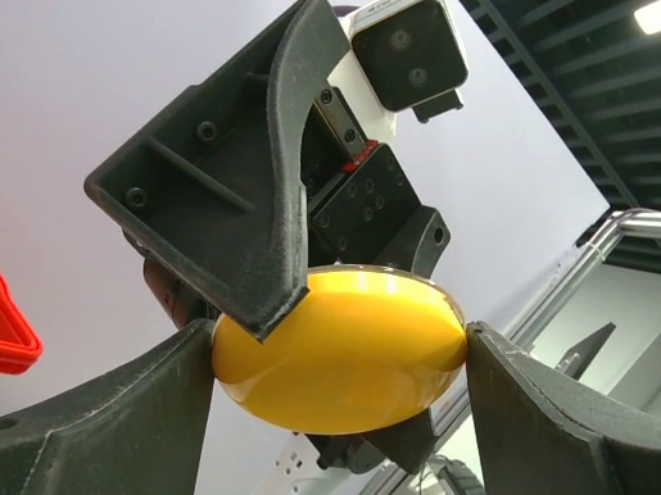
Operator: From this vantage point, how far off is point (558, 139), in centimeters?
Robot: 86.6
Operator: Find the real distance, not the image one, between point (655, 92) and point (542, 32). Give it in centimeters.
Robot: 67.0
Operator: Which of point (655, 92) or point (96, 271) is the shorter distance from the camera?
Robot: point (96, 271)
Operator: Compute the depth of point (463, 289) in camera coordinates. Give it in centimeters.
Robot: 85.0
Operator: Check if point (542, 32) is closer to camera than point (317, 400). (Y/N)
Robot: N.
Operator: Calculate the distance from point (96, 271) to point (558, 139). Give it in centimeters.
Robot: 78.3
